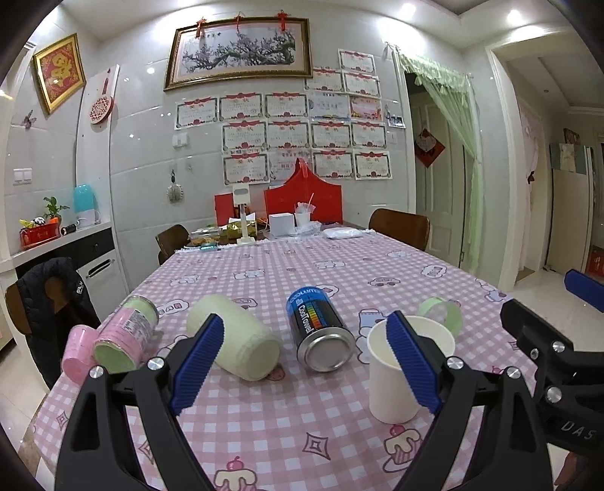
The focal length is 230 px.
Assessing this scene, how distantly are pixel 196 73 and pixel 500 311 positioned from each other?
1.766 meters

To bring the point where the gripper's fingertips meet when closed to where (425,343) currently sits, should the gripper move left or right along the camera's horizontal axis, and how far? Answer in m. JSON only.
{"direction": "right", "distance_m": 0.050}

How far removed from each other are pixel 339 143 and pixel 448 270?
113.5cm

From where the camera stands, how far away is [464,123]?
1444 mm

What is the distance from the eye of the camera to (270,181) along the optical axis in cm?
133.2

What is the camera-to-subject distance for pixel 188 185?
48.55 inches

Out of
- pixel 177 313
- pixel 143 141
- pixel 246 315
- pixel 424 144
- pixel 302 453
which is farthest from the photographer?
pixel 424 144

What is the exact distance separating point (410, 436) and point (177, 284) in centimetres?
55.2

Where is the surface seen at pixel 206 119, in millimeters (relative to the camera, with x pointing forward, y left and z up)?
(1149, 587, 799)

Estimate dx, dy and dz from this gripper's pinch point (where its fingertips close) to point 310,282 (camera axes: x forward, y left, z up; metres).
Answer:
(0.370, -0.015, -0.030)

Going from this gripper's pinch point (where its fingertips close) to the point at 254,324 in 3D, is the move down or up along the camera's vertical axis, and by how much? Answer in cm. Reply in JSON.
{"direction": "down", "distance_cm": 4.1}

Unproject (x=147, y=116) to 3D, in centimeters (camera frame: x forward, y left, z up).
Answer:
(104.0, 100.2, 87.0)

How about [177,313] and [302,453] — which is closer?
[302,453]

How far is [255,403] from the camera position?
0.200 m

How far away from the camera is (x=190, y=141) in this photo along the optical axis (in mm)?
1164

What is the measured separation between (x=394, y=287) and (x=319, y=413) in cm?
32.0

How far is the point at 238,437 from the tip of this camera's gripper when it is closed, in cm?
14.9

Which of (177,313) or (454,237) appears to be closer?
(177,313)

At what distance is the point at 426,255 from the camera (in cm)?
62.4

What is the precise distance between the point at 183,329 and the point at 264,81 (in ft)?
4.753

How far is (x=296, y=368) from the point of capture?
0.253 metres

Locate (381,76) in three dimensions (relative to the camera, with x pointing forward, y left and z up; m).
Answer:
(1.262, -0.558, 1.275)

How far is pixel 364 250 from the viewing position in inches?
28.02

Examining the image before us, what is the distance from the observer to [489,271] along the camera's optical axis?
68.53 inches

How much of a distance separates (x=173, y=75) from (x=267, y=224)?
1.206 meters

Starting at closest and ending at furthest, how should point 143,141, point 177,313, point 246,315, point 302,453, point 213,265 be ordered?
point 302,453, point 246,315, point 177,313, point 213,265, point 143,141

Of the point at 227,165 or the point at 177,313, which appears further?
the point at 227,165
